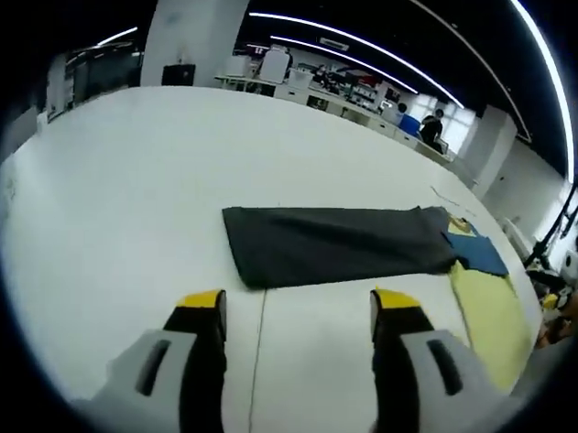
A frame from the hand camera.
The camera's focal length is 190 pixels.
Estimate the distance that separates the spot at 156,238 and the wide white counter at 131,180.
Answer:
approx. 11.9 cm
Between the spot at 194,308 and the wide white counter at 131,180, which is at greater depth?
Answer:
the wide white counter at 131,180
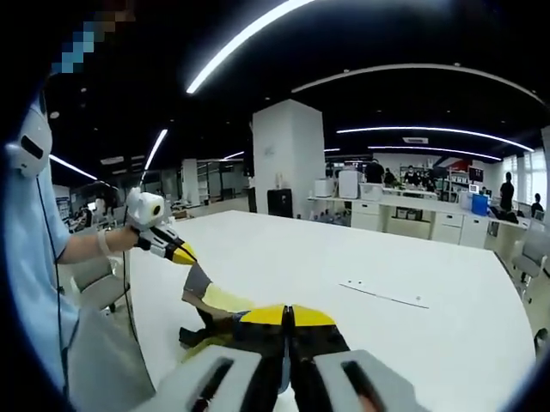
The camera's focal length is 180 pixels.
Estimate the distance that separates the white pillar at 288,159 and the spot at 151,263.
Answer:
approx. 259.2 cm
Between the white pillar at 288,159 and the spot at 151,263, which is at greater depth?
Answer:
the white pillar at 288,159
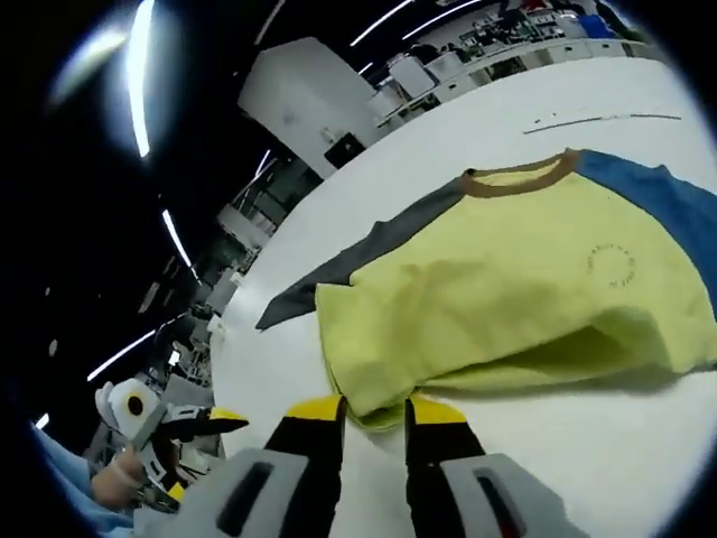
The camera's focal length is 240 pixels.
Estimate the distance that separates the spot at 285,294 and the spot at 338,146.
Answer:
approx. 231.0 cm
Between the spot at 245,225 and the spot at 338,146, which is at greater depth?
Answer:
the spot at 245,225
